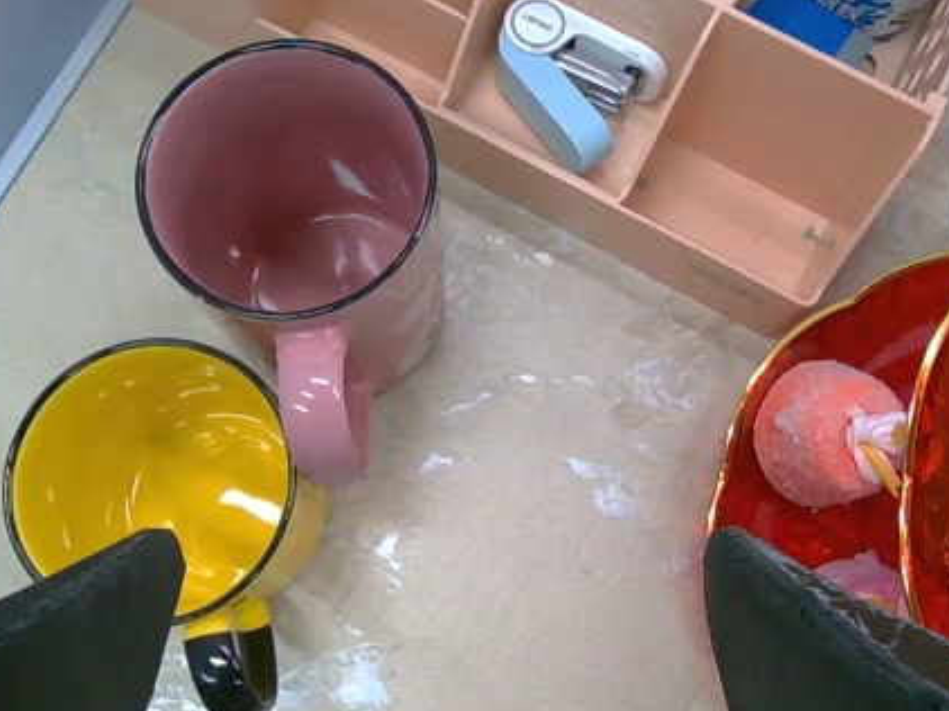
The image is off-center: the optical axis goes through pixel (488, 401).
How far is the stapler from the fingertips along the camera's axes (x right, y up, z backward)? Express x, y, z in cm as the signed offset from the fingertips to it.
=> (4.0, 15.4, -19.0)
